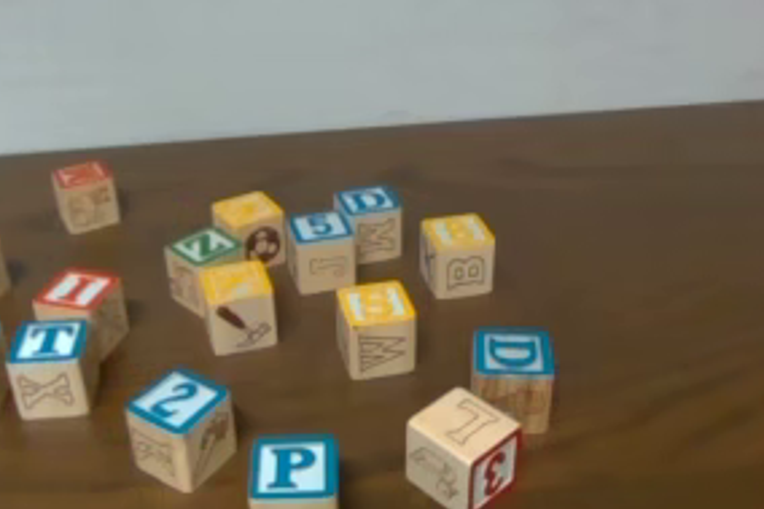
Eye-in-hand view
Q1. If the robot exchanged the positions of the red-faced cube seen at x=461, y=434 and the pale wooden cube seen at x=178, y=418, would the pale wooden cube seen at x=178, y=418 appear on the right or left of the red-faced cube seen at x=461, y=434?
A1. Right.

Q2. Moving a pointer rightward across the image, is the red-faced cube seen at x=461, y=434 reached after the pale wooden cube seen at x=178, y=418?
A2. Yes.

